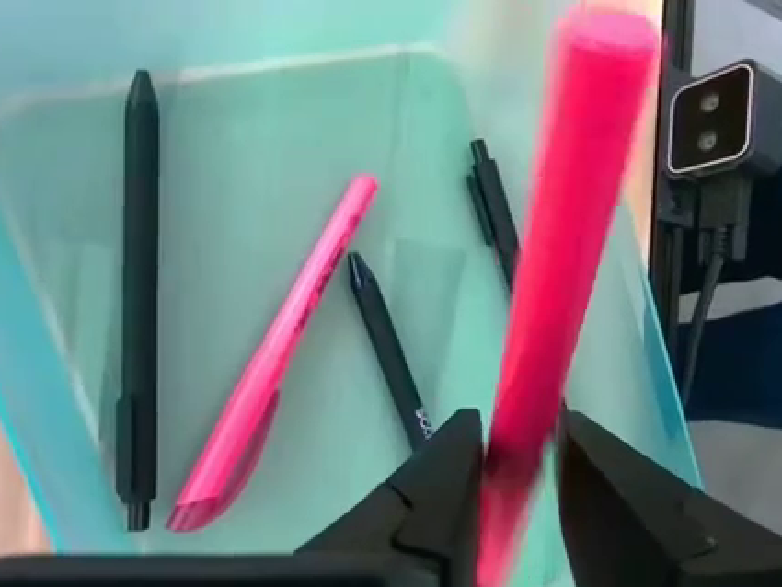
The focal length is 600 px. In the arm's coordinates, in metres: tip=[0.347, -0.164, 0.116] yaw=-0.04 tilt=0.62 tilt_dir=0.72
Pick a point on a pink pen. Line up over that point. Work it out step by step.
Pink pen: pixel (552, 276)
Where the gripper would land: (341, 406)
Error right in the image ≈ -0.015 m (as if seen from straight overhead; perspective puts the point's pixel right of the landing spot)
Error up in the image ≈ 0.024 m
Image right, in the arm's axes = (cos(yaw), sin(yaw)) = (cos(-0.04), sin(-0.04)) = (0.999, -0.040)
Image up, in the arm's axes = (-sin(yaw), cos(yaw)) = (0.040, 0.999)
Move = error right * image right + error up * image up = -0.015 * (0.999, -0.040) + 0.024 * (0.040, 0.999) = (-0.014, 0.025) m
New position = tip + move = (0.347, -0.164) + (-0.014, 0.025) = (0.333, -0.139) m
Distance to move = sqrt((-0.014)^2 + 0.025^2) = 0.029 m
Lined up already (within 0.02 m)? 0.029 >= 0.02, so no
